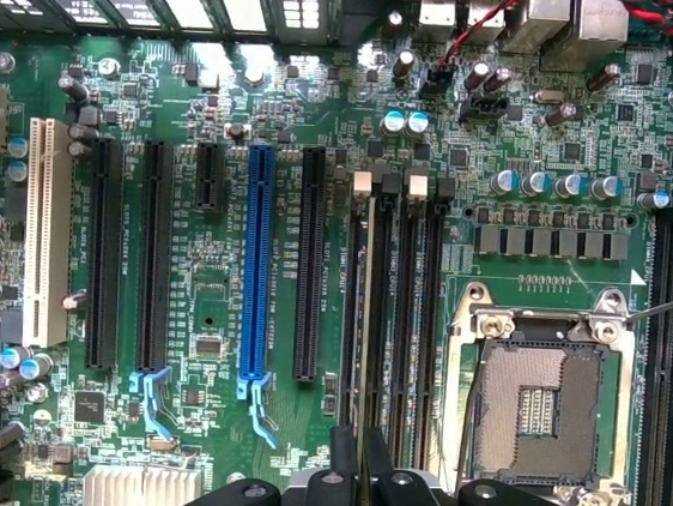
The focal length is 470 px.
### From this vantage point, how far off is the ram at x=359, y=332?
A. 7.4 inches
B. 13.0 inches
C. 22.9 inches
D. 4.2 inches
A

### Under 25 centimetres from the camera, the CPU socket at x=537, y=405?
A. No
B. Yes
B

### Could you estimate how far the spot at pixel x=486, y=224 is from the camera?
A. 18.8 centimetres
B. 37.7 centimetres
A

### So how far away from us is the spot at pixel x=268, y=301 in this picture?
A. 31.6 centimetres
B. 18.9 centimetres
B

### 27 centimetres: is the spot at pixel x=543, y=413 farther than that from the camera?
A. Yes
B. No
B

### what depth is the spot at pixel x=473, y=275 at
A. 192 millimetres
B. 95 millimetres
A

